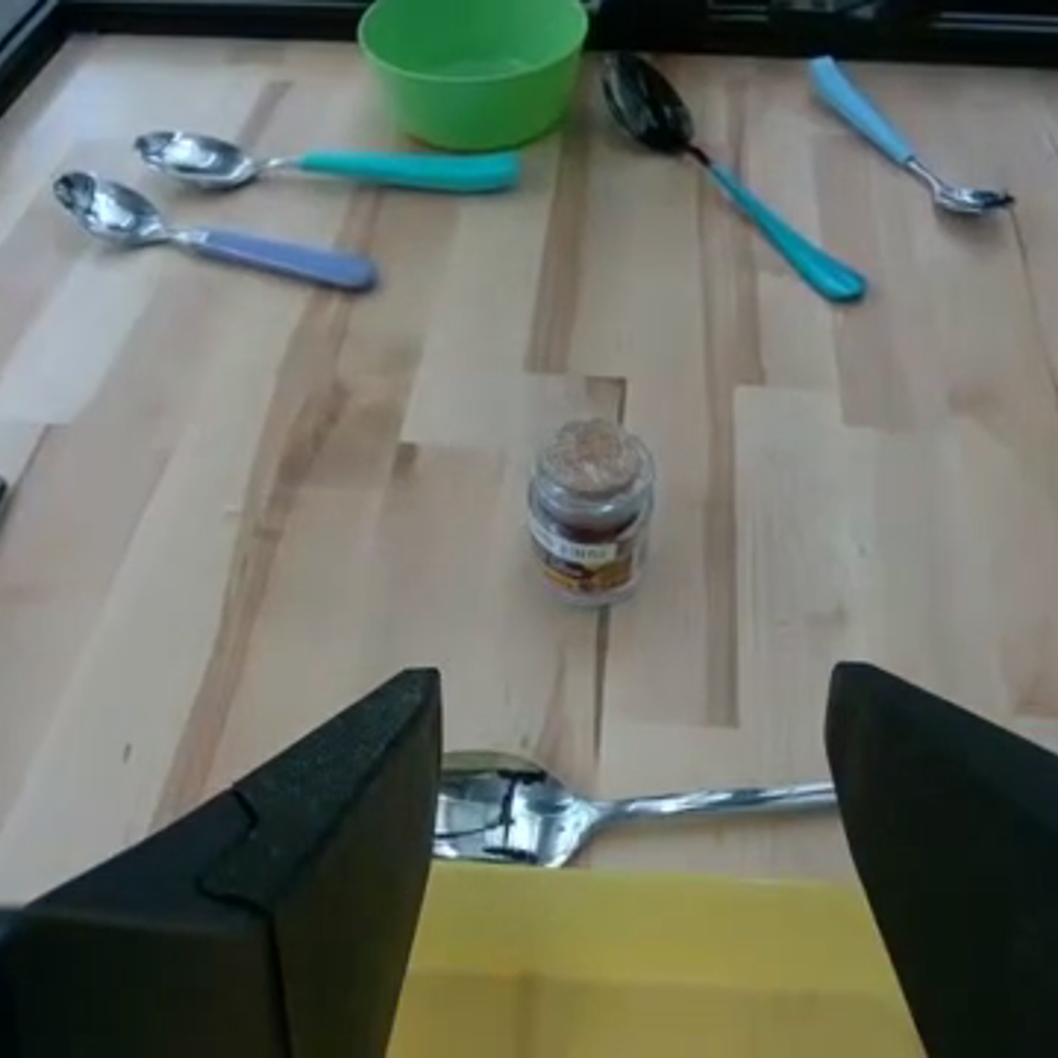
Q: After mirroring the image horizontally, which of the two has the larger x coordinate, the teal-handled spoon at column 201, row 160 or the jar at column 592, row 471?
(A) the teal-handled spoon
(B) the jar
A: A
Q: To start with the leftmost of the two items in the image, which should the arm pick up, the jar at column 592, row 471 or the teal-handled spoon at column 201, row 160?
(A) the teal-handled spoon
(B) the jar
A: A
